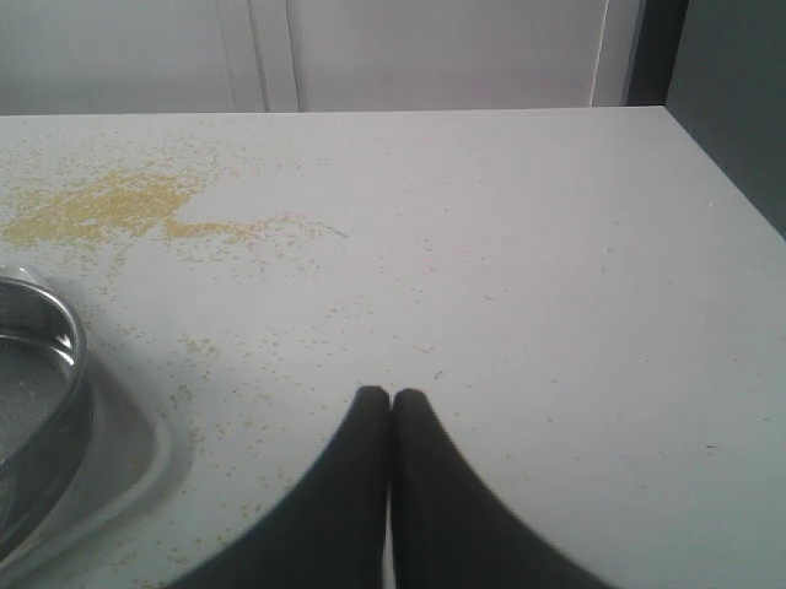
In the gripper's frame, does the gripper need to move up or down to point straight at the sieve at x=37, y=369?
down
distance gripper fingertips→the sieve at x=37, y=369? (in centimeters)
31.9 centimeters
